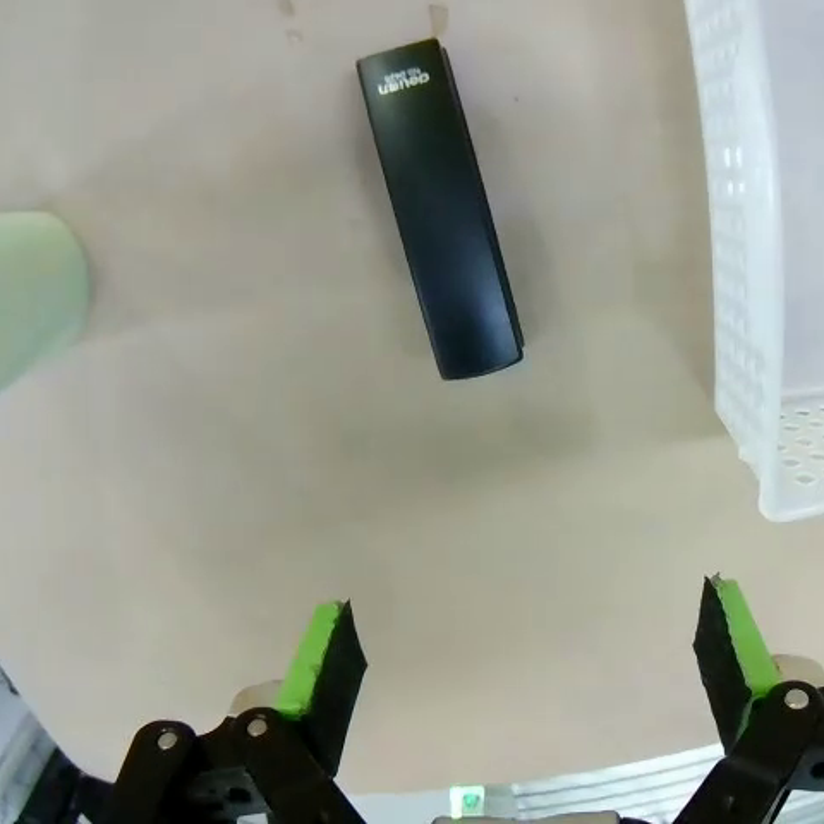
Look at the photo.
> With the gripper opened to 1 centimetre, will the stapler at (440, 213) fit between the fingers? Format: JSON
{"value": false}
> What distance separates the stapler at (440, 213) from the camera (centimeters)? Format: JSON
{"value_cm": 18.4}
